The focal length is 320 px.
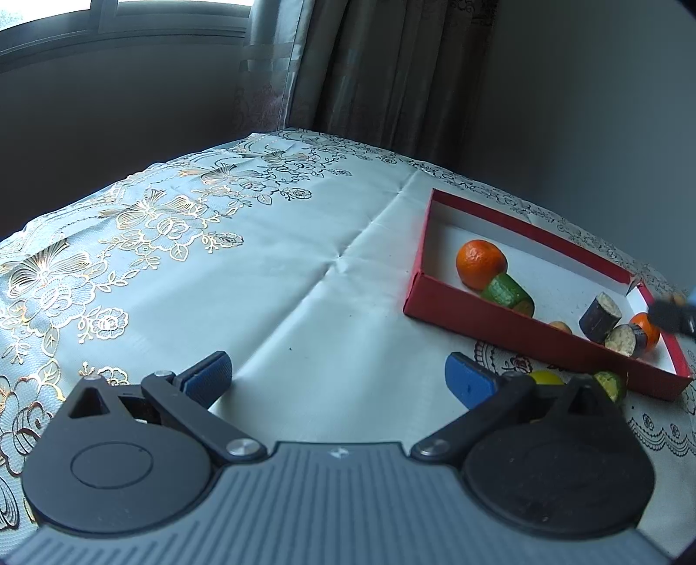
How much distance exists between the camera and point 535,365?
7.68 inches

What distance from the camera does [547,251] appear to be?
0.327 metres

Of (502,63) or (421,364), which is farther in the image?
(502,63)

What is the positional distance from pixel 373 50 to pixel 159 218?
0.675 meters

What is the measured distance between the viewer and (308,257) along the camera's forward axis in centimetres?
24.9

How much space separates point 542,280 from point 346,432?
26.5 cm

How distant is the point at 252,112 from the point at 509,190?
97.2cm

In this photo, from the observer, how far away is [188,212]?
27.4 cm

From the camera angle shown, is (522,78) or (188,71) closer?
(188,71)

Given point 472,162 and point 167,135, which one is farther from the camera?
point 472,162

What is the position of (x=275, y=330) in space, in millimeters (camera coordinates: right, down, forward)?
(-37, 32, 184)

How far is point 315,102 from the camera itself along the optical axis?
0.655m

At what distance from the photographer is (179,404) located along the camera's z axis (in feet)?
0.250

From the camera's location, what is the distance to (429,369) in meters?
0.180

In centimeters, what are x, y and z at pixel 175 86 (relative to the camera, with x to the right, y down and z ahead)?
(-37.4, -43.4, 58.1)

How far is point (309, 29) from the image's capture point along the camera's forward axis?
0.532 metres

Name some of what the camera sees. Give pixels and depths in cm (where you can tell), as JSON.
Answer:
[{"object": "tablecloth", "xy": [270, 278], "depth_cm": 22.1}, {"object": "yellow-green fruit", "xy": [545, 377]}]

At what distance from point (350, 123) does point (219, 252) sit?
2.041 ft
